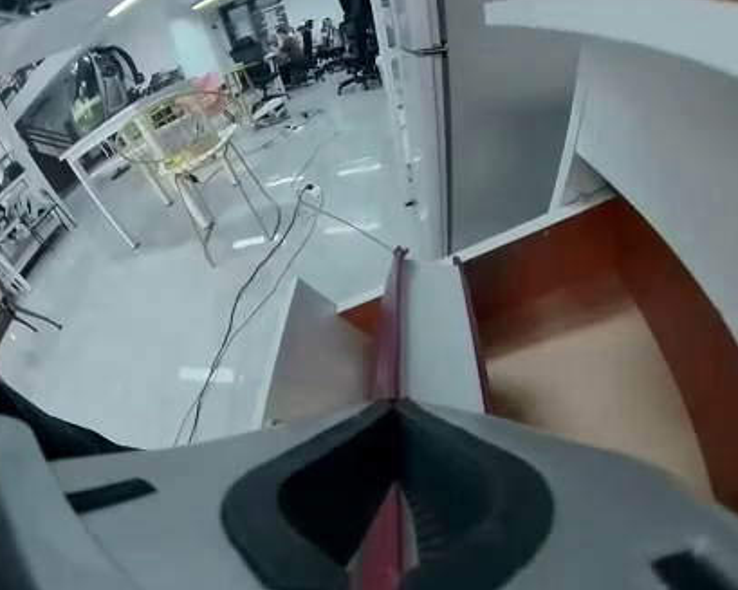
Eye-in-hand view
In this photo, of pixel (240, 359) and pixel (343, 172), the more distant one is pixel (343, 172).
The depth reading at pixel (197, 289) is 1174 mm.
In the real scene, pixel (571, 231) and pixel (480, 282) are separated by 86 mm, point to point.
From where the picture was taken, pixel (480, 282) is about 222 mm away.
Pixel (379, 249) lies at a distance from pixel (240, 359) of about 653 mm.
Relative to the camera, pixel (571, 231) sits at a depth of 176 mm.
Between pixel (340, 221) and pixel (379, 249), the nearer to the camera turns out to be pixel (379, 249).
